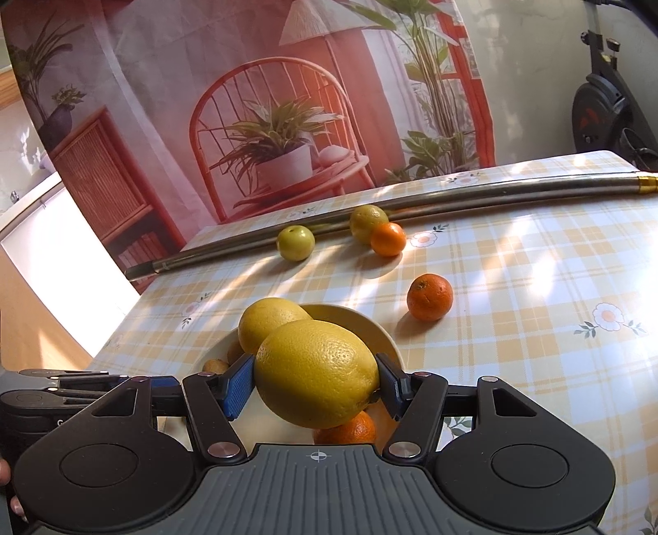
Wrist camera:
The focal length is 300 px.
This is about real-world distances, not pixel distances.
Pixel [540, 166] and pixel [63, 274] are 58.1 in apart.
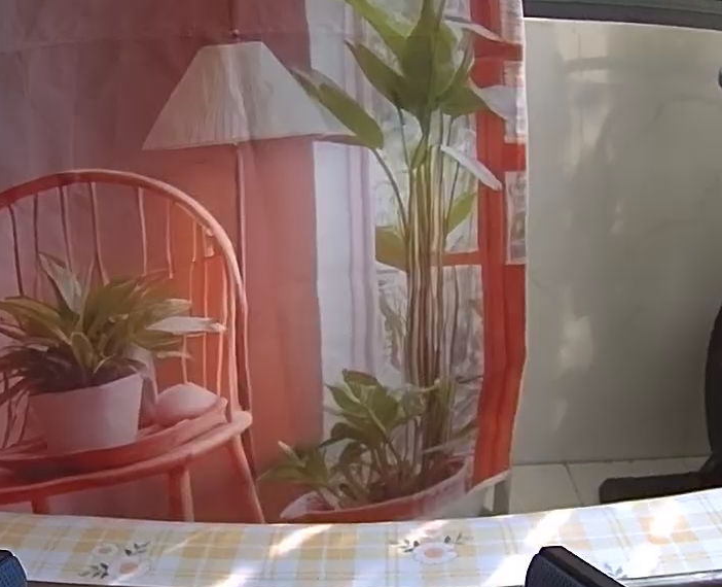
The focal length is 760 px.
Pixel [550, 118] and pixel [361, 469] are 32.3 in apart.
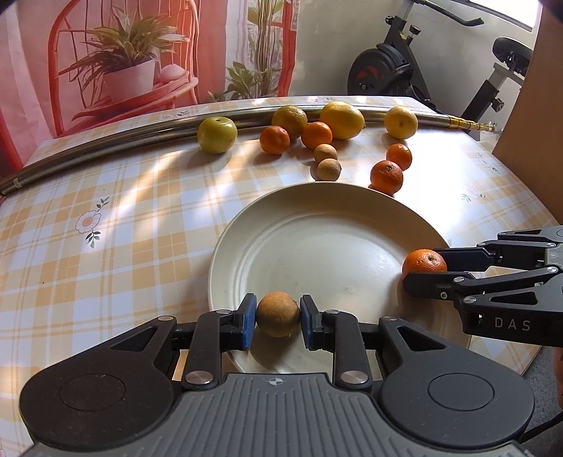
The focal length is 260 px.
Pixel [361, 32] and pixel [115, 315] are 67.2 in apart.
